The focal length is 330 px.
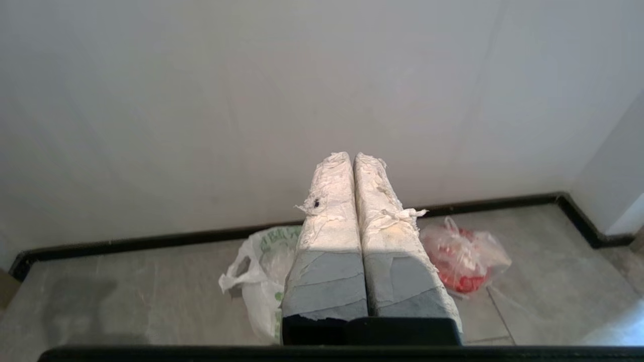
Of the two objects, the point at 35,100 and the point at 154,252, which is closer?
the point at 35,100

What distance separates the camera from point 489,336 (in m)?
0.739

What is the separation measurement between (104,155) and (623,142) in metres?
1.287

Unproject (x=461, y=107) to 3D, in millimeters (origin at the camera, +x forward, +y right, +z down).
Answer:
(739, 316, -171)

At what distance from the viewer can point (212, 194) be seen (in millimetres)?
830

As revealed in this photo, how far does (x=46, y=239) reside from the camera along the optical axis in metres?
0.866

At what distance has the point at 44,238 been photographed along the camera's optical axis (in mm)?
862

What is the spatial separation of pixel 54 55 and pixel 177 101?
204 mm

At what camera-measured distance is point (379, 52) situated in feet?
2.055

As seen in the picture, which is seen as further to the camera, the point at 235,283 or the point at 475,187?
the point at 475,187

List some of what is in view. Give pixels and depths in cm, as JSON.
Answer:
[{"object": "floor", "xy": [126, 296], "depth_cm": 82.7}]

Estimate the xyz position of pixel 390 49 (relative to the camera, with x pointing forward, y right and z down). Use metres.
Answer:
(0.624, 0.130, -0.257)

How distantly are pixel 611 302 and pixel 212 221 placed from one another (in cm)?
103.6

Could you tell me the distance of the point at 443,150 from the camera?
0.825m

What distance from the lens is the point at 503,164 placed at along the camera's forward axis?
2.914 ft

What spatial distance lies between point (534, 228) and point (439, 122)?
0.487 m

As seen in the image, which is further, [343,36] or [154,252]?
[154,252]

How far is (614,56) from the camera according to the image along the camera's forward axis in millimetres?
697
